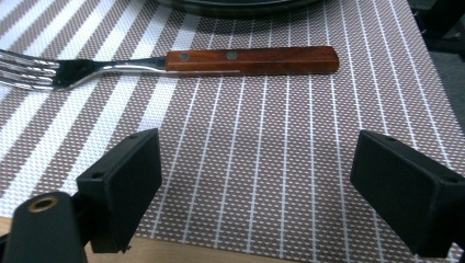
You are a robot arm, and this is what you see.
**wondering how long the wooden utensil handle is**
Roughly 3.8 inches.

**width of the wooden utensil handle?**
Roughly 0.6 inches.

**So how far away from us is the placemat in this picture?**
Roughly 4.1 inches.

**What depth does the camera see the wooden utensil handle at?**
Roughly 5.3 inches.

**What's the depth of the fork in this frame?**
Roughly 5.4 inches.

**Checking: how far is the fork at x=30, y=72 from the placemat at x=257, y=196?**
Roughly 5.8 inches.

